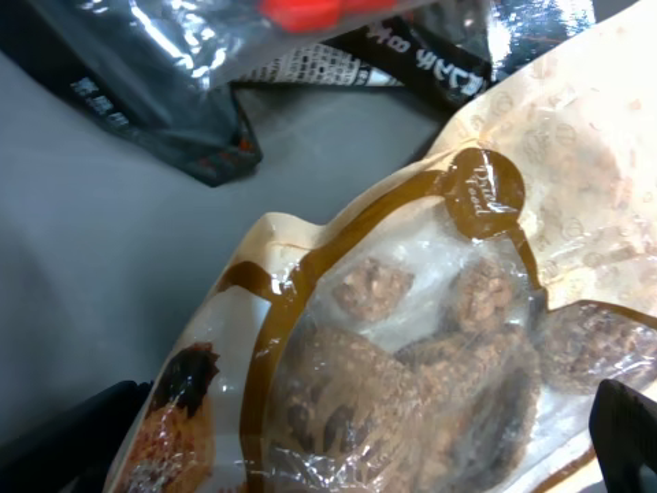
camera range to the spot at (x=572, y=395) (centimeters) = 11.8
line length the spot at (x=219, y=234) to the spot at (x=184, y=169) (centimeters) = 1.9
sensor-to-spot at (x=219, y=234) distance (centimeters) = 11.8
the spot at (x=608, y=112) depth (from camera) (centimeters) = 11.3
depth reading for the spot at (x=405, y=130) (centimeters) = 12.8
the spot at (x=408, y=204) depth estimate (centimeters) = 10.3
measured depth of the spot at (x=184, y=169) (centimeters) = 10.9
